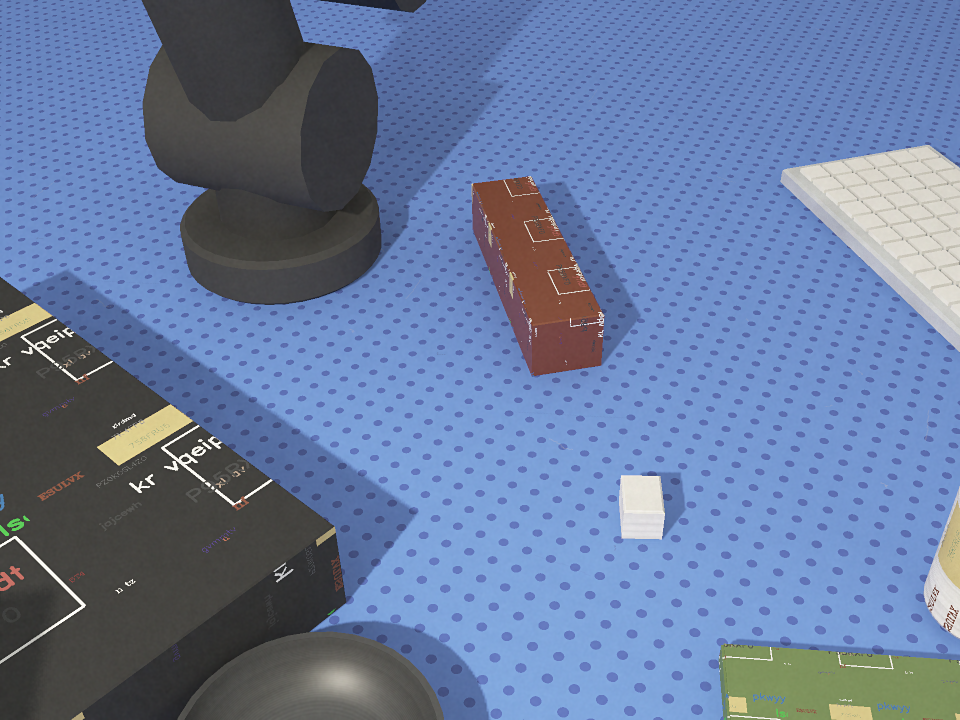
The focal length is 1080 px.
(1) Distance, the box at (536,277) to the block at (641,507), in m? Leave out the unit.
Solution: 0.188
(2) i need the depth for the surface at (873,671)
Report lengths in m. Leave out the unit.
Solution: 0.479
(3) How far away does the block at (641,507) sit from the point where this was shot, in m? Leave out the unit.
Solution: 0.547
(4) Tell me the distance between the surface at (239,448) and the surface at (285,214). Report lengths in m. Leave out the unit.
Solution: 0.178
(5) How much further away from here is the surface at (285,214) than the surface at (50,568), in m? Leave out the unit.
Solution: 0.240
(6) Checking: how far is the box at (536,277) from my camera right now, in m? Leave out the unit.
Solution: 0.678
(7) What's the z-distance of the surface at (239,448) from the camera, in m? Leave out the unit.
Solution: 0.619
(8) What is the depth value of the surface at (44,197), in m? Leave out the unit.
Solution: 0.852
